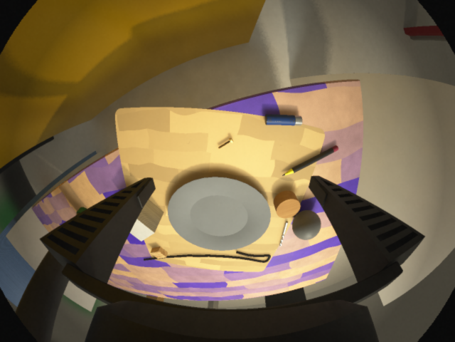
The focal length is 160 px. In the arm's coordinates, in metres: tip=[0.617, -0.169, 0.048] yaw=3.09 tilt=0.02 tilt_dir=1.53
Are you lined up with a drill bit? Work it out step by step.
Drill bit: at (284, 231)
Going straight down, the gripper lands at: (231, 130)
Error right in the image ≈ 0.108 m
Error up in the image ≈ -0.205 m
Image right, in the arm's axes = (cos(yaw), sin(yaw)) = (cos(3.09), sin(3.09)) = (-0.999, 0.052)
Image up, in the arm's axes = (-sin(yaw), cos(yaw)) = (-0.052, -0.999)
Move = error right × image right + error up × image up = 0.108 × (-0.999, 0.052) + (-0.205) × (-0.052, -0.999) = (-0.097, 0.210) m
Target = tip + move = (0.617, -0.169) + (-0.097, 0.210) = (0.520, 0.041) m
Length of the move = √((-0.097)² + 0.210²) = 0.231 m
Lined up (within 0.02 m)? 0.231 ≥ 0.02, so no
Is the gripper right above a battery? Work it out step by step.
Battery: at (283, 120)
Going straight down, the gripper lands at: (231, 130)
Error right in the image ≈ 0.067 m
Error up in the image ≈ 0.018 m
Image right, in the arm's axes = (cos(yaw), sin(yaw)) = (cos(3.09), sin(3.09)) = (-0.999, 0.052)
Image up, in the arm's axes = (-sin(yaw), cos(yaw)) = (-0.052, -0.999)
Move = error right × image right + error up × image up = 0.067 × (-0.999, 0.052) + 0.018 × (-0.052, -0.999) = (-0.068, -0.014) m
Target = tip + move = (0.617, -0.169) + (-0.068, -0.014) = (0.549, -0.183) m
Length of the move = √((-0.068)² + (-0.014)²) = 0.069 m
Lined up (within 0.02 m)? 0.069 ≥ 0.02, so no
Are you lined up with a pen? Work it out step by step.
Pen: at (312, 160)
Going straight down, the gripper lands at: (231, 130)
Error right in the image ≈ 0.125 m
Error up in the image ≈ -0.043 m
Image right, in the arm's axes = (cos(yaw), sin(yaw)) = (cos(3.09), sin(3.09)) = (-0.999, 0.052)
Image up, in the arm's axes = (-sin(yaw), cos(yaw)) = (-0.052, -0.999)
Move = error right × image right + error up × image up = 0.125 × (-0.999, 0.052) + (-0.043) × (-0.052, -0.999) = (-0.123, 0.049) m
Target = tip + move = (0.617, -0.169) + (-0.123, 0.049) = (0.494, -0.120) m
Length of the move = √((-0.123)² + 0.049²) = 0.132 m
Lined up (within 0.02 m)? 0.132 ≥ 0.02, so no
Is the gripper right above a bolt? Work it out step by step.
Bolt: at (223, 145)
Going straight down, the gripper lands at: (231, 130)
Error right in the image ≈ -0.011 m
Error up in the image ≈ -0.020 m
Image right, in the arm's axes = (cos(yaw), sin(yaw)) = (cos(3.09), sin(3.09)) = (-0.999, 0.052)
Image up, in the arm's axes = (-sin(yaw), cos(yaw)) = (-0.052, -0.999)
Move = error right × image right + error up × image up = -0.011 × (-0.999, 0.052) + (-0.020) × (-0.052, -0.999) = (0.012, 0.019) m
Target = tip + move = (0.617, -0.169) + (0.012, 0.019) = (0.629, -0.150) m
Length of the move = √(0.012² + 0.019²) = 0.022 m
Lined up (within 0.02 m)? 0.022 ≥ 0.02, so no
